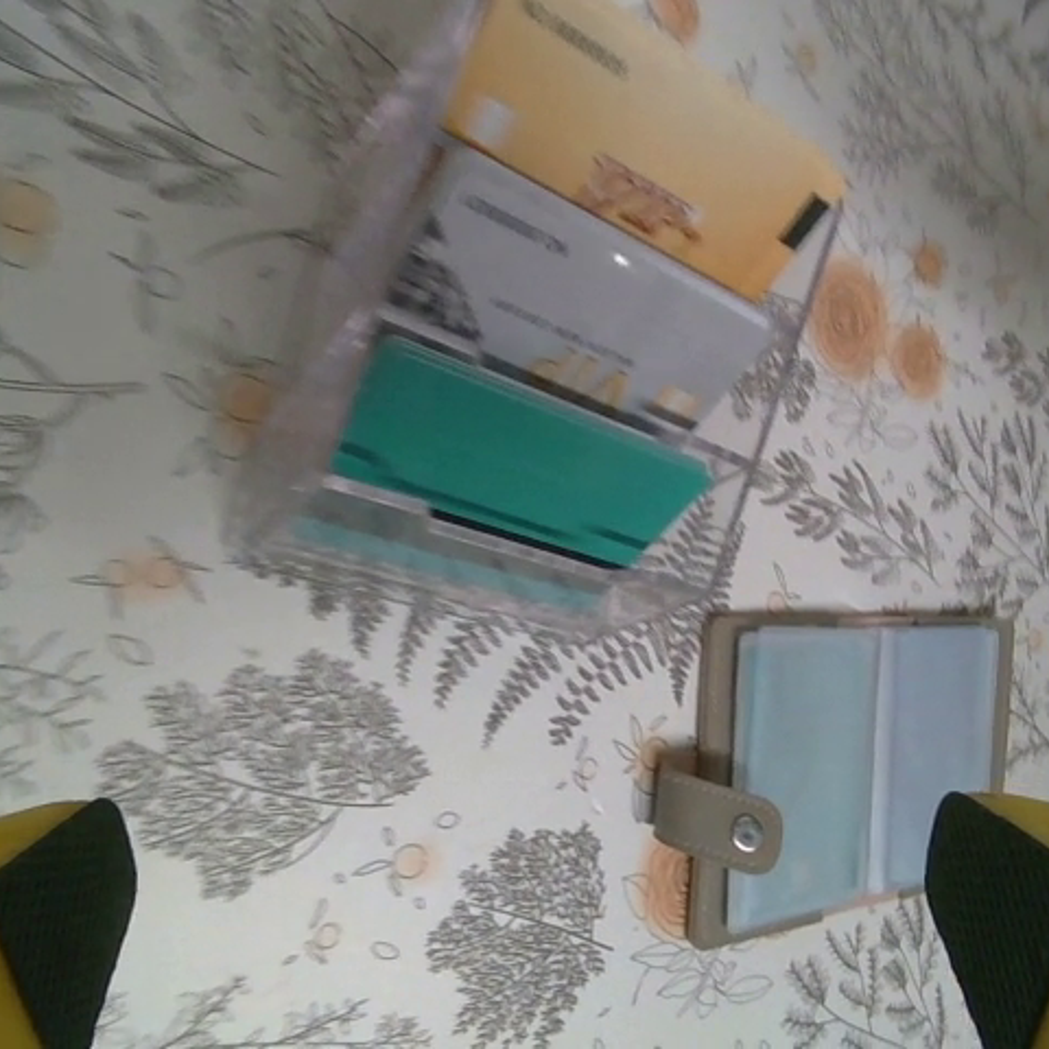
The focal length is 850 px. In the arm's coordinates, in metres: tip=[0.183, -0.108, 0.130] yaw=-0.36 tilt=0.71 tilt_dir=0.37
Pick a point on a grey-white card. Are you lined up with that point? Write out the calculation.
Grey-white card: pixel (588, 293)
Spot straight below the gripper: (248, 679)
Gap right in the image ~ 0.059 m
Gap up in the image ~ 0.083 m
Image right, in the arm's axes = (cos(yaw), sin(yaw)) = (cos(-0.36), sin(-0.36)) = (0.936, -0.352)
Image up, in the arm's axes = (-sin(yaw), cos(yaw)) = (0.352, 0.936)
Move = gap right * image right + gap up * image up = 0.059 * (0.936, -0.352) + 0.083 * (0.352, 0.936) = (0.084, 0.057) m
Target = tip + move = (0.183, -0.108) + (0.084, 0.057) = (0.267, -0.051) m
Length of the move = sqrt(0.084**2 + 0.057**2) = 0.102 m
Lined up (within 0.02 m)? 0.102 >= 0.02, so no
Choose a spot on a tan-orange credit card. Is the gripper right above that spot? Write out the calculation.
Tan-orange credit card: pixel (650, 147)
Spot straight below the gripper: (248, 679)
Gap right in the image ~ 0.069 m
Gap up in the image ~ 0.114 m
Image right, in the arm's axes = (cos(yaw), sin(yaw)) = (cos(-0.36), sin(-0.36)) = (0.936, -0.352)
Image up, in the arm's axes = (-sin(yaw), cos(yaw)) = (0.352, 0.936)
Move = gap right * image right + gap up * image up = 0.069 * (0.936, -0.352) + 0.114 * (0.352, 0.936) = (0.105, 0.082) m
Target = tip + move = (0.183, -0.108) + (0.105, 0.082) = (0.288, -0.026) m
Length of the move = sqrt(0.105**2 + 0.082**2) = 0.133 m
Lined up (within 0.02 m)? 0.133 >= 0.02, so no
